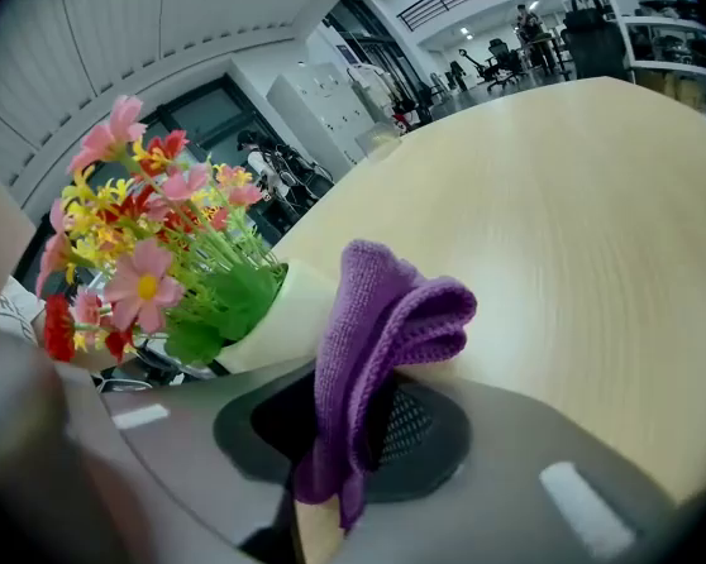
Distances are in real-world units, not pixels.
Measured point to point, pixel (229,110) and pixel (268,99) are 0.63m apart.
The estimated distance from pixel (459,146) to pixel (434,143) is 0.12m.
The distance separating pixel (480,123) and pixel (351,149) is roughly 2.00m.
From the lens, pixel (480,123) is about 0.32m away.
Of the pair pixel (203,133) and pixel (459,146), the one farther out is pixel (203,133).
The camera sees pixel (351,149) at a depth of 1.92m.
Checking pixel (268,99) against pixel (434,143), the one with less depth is pixel (434,143).
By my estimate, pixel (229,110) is 1.67m from the camera.
